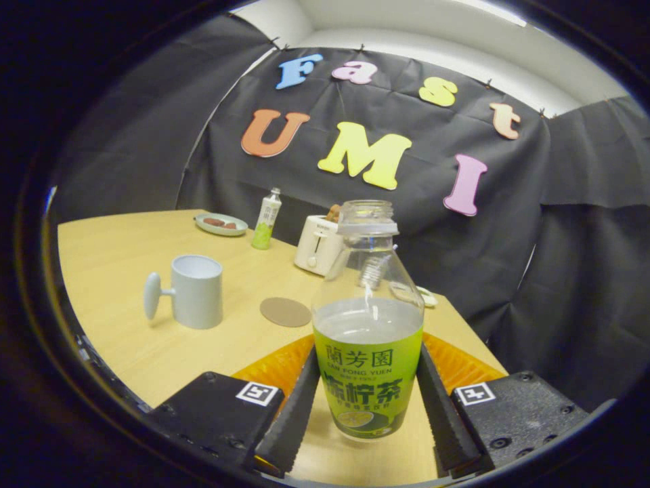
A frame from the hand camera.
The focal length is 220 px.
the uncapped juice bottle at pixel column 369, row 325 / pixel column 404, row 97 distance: 45.6 inches
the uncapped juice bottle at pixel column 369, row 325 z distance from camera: 3.7 inches
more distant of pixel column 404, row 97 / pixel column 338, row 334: pixel column 404, row 97
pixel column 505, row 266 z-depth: 28.5 inches
